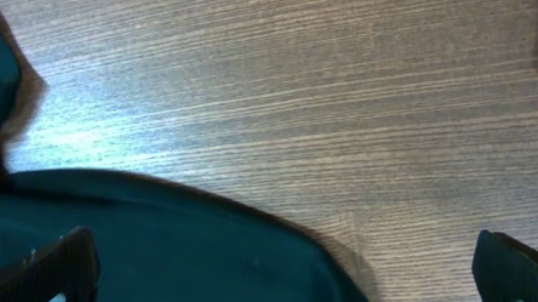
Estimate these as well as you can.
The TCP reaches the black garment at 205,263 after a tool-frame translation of 5.1 centimeters left, 10.4 centimeters down and 9.3 centimeters forward.
